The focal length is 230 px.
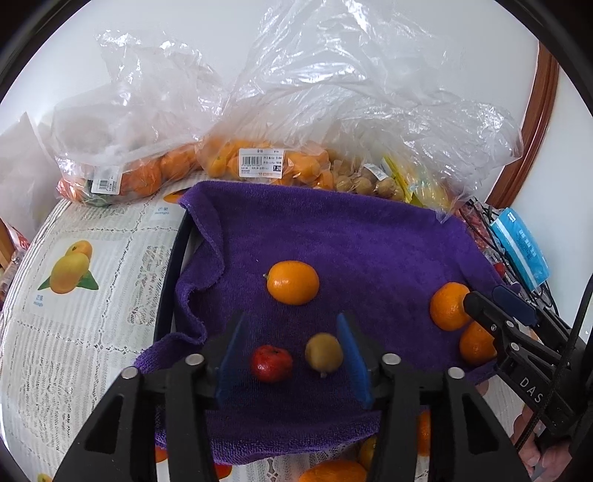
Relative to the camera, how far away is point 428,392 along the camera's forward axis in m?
0.060

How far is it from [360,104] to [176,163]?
0.222 meters

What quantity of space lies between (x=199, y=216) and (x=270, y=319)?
9.9 centimetres

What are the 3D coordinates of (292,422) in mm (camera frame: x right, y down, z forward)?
(0, 98, 109)

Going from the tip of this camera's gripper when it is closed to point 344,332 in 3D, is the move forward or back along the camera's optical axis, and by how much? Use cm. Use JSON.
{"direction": "back", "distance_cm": 2.9}

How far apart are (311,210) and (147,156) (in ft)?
0.541

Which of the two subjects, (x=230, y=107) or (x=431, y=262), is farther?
(x=431, y=262)

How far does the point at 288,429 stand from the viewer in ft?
0.282

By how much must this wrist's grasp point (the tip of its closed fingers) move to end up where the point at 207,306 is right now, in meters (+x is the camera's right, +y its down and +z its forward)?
(-0.059, -0.001, 0.018)

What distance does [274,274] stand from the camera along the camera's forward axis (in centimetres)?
15.2

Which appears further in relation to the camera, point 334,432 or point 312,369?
point 312,369

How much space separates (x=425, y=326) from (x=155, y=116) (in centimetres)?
29.2

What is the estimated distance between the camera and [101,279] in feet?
0.473

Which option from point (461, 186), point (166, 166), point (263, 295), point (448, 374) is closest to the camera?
point (448, 374)

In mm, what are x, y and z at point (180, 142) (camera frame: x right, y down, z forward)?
(-81, -83, 134)

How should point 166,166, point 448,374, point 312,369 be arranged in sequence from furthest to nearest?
point 166,166, point 312,369, point 448,374

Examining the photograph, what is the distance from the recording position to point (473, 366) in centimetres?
13.9

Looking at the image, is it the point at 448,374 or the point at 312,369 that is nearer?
the point at 448,374

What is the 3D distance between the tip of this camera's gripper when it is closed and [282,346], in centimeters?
2.8

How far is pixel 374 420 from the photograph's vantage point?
90 mm

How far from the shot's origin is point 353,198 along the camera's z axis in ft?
0.752

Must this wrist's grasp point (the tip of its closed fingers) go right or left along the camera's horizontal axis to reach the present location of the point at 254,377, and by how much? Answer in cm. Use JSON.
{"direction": "left", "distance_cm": 2.3}

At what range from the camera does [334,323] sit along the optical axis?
162mm

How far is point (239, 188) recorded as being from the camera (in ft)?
0.662

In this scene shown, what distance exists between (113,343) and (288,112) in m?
0.255

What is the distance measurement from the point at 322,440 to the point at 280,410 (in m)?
0.039

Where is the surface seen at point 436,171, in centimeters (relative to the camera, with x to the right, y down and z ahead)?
(16.1, -9.6, 20.5)
